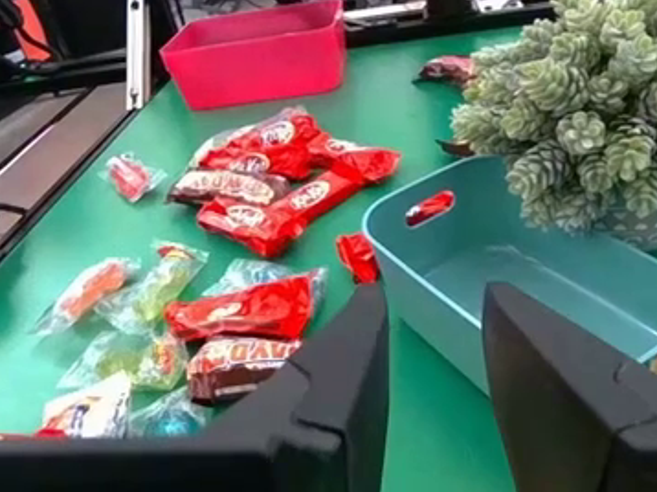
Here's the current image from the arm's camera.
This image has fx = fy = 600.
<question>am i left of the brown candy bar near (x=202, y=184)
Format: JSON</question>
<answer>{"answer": false}</answer>
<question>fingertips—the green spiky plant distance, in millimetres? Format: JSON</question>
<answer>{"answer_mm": 194}</answer>
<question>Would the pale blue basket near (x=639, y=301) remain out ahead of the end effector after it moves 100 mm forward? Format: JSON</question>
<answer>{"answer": true}</answer>
